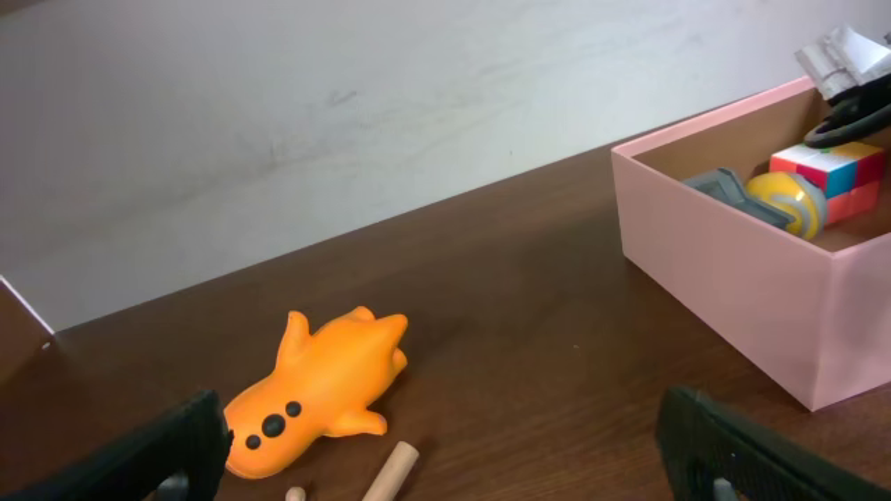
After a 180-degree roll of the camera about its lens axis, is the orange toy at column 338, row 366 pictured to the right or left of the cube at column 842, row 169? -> right
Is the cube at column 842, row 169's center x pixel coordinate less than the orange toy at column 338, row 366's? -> no
